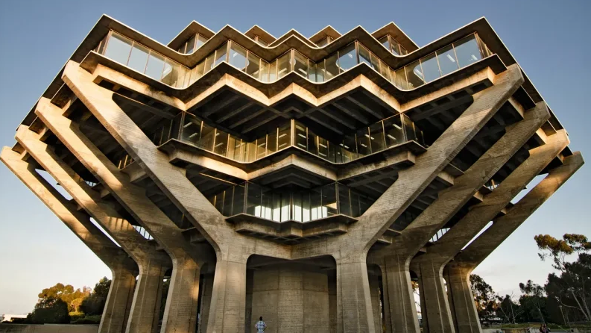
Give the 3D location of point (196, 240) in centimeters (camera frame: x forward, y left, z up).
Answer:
(2378, 637, -474)

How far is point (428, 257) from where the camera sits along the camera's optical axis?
27.7 metres

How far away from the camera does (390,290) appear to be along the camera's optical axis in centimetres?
2487

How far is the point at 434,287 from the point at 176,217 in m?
19.1

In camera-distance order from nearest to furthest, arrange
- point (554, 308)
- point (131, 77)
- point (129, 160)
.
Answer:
point (131, 77), point (129, 160), point (554, 308)

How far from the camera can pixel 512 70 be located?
19.3 m

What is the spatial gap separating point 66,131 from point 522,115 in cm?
2681

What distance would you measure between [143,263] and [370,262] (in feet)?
53.8

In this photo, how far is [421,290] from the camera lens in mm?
27516

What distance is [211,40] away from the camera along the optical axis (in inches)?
835

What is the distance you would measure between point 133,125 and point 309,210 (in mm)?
11911

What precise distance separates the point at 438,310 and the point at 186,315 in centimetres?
1690

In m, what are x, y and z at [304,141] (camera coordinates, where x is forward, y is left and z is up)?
(22.60, -0.54, 1.56)

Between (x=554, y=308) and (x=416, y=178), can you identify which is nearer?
(x=416, y=178)

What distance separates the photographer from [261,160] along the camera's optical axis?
2253cm

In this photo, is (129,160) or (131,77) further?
(129,160)

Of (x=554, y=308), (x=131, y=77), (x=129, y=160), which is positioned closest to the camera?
(x=131, y=77)

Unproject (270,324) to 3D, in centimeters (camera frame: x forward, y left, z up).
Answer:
(2757, 182, -1157)

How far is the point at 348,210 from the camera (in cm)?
2326

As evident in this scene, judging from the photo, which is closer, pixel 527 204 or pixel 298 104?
pixel 298 104

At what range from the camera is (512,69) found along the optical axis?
19.3m

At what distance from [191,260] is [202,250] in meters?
0.99

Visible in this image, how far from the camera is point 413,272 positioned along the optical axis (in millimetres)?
33956
